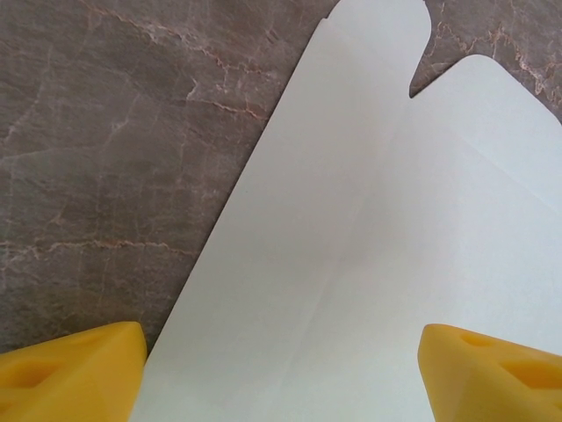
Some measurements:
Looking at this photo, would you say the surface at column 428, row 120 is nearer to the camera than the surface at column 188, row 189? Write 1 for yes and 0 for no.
0
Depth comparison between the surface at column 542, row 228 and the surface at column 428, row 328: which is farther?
surface at column 542, row 228
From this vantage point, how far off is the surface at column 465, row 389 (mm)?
72
